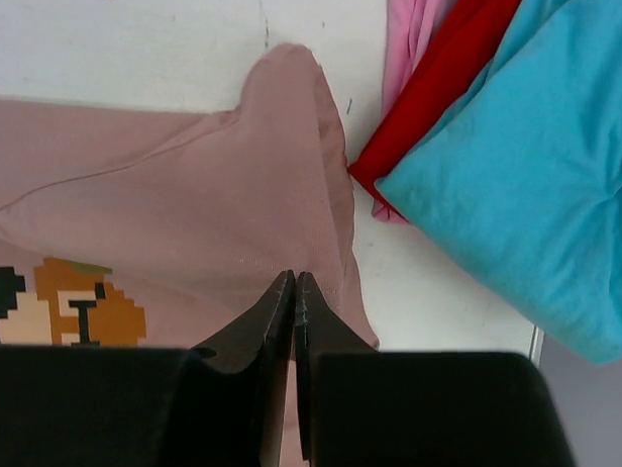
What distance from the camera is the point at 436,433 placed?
0.030m

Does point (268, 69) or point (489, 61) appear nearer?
point (489, 61)

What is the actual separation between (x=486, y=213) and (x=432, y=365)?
0.229 m

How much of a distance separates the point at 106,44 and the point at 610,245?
359 mm

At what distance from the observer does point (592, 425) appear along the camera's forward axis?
0.364 metres

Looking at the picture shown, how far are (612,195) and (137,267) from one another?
325 mm

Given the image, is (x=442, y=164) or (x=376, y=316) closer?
(x=442, y=164)

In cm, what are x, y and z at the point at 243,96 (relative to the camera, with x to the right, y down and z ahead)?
(-5.1, -10.4, 30.1)

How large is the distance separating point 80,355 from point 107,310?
31.4cm

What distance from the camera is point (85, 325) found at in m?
0.309

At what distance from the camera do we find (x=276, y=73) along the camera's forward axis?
0.970ft

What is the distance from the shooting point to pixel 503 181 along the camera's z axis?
9.30 inches

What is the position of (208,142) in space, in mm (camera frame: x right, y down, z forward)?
(-77, -69, 297)

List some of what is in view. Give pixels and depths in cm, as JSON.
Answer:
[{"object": "turquoise t-shirt", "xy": [514, 160], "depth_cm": 23.5}]

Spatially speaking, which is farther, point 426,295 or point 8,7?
point 426,295

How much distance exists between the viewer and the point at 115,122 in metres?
0.291

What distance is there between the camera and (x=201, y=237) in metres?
0.305

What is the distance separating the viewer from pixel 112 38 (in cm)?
28.3
